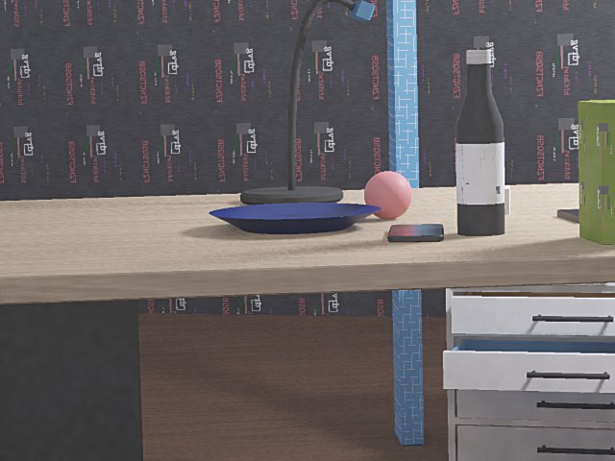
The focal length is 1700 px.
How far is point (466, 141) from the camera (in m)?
2.12
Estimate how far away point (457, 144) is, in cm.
212.9
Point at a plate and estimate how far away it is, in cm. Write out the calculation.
Position in the image: (295, 213)
Edge pixels: (218, 218), (363, 218)
Size in pixels = 363 - 218 = 145 px
Physical size ≈ 18.8 cm
Distance = focal length · physical size / size in pixels = 1700 · 18.8 / 145 = 220.4 cm
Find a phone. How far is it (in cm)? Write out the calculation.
Position in the image: (416, 232)
Edge pixels: (388, 233), (443, 233)
Size in pixels = 443 - 388 = 55 px
Physical size ≈ 6.8 cm
Distance = focal length · physical size / size in pixels = 1700 · 6.8 / 55 = 210.2 cm
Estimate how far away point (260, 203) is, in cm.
261.8
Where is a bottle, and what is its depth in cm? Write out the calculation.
Position in the image: (479, 154)
Edge pixels: (478, 50), (481, 235)
Size in pixels = √((481 - 478)² + (235 - 50)²) = 185 px
Physical size ≈ 23.0 cm
Distance = focal length · physical size / size in pixels = 1700 · 23.0 / 185 = 211.4 cm
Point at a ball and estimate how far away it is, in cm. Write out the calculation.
Position in the image: (388, 194)
Edge pixels: (371, 178), (404, 211)
Size in pixels = √((404 - 371)² + (211 - 178)²) = 47 px
Physical size ≈ 6.5 cm
Distance = focal length · physical size / size in pixels = 1700 · 6.5 / 47 = 235.1 cm
